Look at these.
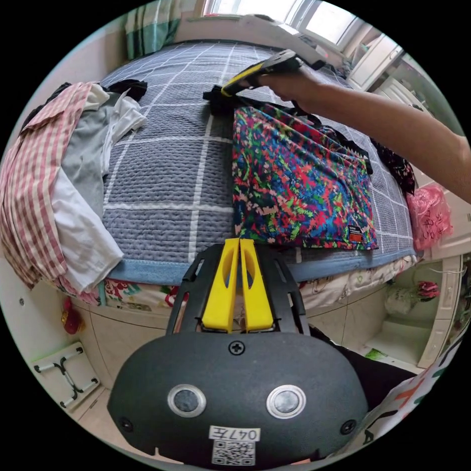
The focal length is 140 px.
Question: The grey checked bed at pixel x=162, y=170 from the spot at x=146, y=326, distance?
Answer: Approx. 79.1 cm

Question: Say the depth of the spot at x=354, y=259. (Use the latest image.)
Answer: Approx. 24.5 cm

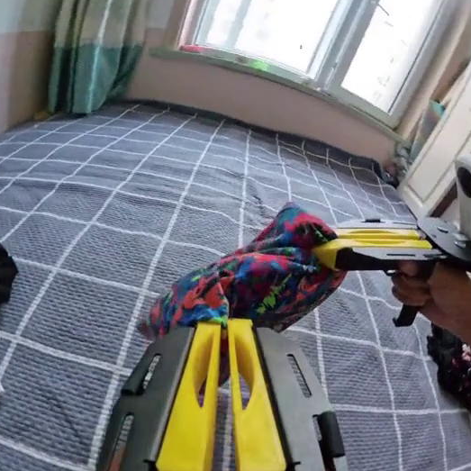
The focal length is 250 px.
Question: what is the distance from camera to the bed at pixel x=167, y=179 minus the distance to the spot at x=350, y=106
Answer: Approx. -67.4 cm

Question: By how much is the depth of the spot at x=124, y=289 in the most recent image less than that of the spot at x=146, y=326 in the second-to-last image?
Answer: 17.1 cm

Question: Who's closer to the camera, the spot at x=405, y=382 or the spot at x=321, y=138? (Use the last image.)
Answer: The spot at x=405, y=382

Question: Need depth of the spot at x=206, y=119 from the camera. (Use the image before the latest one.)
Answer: Approx. 24.7 cm

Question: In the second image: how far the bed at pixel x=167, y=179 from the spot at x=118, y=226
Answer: Approx. 27.2 cm

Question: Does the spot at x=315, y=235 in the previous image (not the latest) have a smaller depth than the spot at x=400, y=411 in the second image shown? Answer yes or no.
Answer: Yes

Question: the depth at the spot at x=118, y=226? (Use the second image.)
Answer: Approx. 52.9 cm

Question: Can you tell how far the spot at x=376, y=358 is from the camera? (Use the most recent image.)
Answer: Approx. 44.7 cm

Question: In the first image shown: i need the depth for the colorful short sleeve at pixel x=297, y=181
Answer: Approx. 22.8 cm

